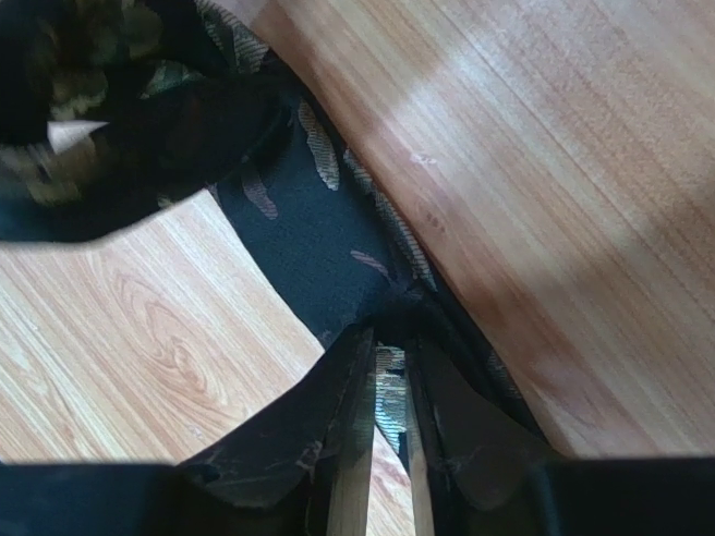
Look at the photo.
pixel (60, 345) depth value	0.24 m
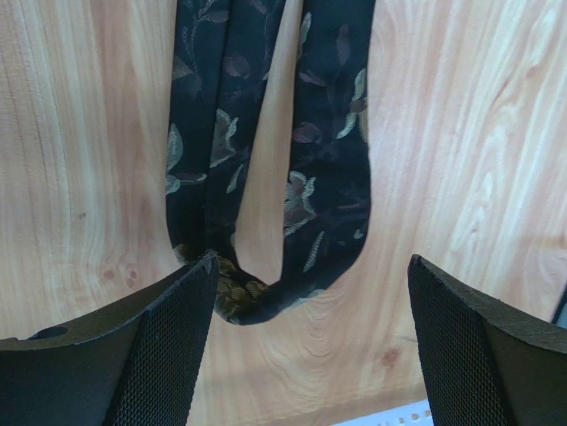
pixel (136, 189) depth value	0.19 m
